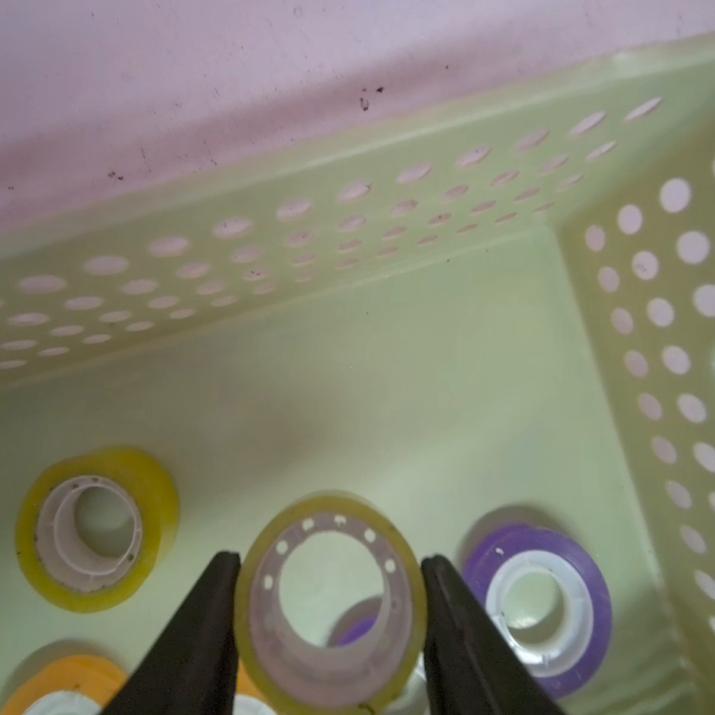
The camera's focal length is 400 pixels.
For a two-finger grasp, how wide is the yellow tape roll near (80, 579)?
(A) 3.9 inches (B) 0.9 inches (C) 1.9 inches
C
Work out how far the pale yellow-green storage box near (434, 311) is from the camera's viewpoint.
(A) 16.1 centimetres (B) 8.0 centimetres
A
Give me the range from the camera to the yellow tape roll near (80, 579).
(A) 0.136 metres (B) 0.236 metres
A
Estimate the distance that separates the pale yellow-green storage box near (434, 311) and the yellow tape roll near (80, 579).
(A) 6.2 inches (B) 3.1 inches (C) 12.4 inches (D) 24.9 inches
A
